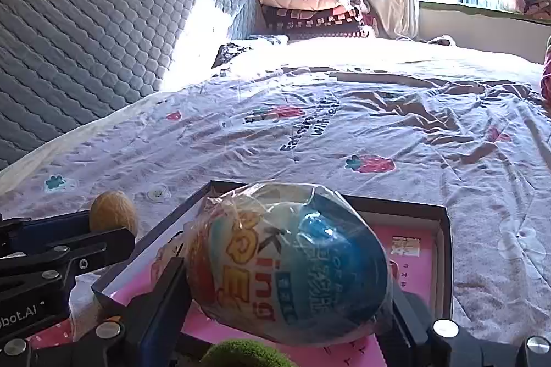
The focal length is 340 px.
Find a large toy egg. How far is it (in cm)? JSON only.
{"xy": [282, 262], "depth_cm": 8.4}
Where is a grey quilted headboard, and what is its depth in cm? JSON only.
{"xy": [38, 39], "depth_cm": 65.4}
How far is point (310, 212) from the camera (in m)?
0.094
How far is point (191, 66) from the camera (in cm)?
125.8
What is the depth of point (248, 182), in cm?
49.6
